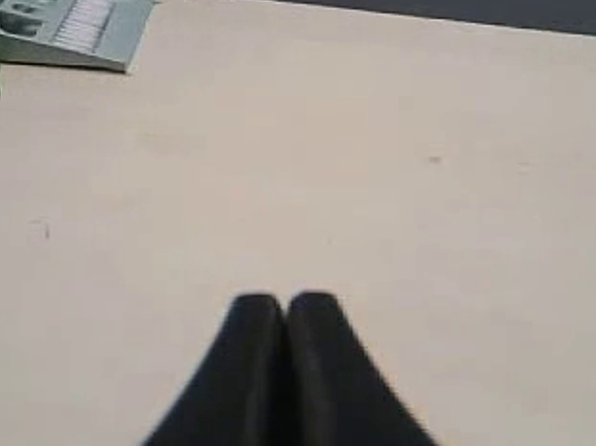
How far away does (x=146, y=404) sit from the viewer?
371 mm

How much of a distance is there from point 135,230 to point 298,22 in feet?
0.860

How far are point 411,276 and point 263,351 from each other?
34.3 centimetres

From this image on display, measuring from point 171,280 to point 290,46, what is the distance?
25.0cm

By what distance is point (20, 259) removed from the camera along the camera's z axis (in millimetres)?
436

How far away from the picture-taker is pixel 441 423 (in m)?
0.371

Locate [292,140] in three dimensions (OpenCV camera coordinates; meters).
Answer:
(-0.003, -0.046, 0.531)

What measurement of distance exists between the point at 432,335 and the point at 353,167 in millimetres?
130

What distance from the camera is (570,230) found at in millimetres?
474

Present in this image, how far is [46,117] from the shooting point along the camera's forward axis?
0.539 metres

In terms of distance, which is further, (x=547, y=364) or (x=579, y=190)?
(x=579, y=190)

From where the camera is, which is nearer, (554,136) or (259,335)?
(259,335)

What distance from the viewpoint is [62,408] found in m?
0.367

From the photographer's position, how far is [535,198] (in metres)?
0.495

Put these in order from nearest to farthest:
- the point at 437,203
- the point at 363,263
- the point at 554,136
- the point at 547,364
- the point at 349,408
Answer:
the point at 349,408, the point at 547,364, the point at 363,263, the point at 437,203, the point at 554,136

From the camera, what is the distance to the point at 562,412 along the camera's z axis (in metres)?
0.379

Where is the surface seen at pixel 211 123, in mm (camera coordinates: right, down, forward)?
(-50, -57, 542)

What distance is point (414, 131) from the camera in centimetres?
54.4

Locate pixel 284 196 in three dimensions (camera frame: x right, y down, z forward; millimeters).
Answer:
(-7, -14, 486)

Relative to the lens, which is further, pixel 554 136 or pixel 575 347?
pixel 554 136

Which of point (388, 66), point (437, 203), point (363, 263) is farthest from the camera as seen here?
point (388, 66)

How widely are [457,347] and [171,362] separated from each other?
0.387 ft

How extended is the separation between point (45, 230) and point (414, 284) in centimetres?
17.7
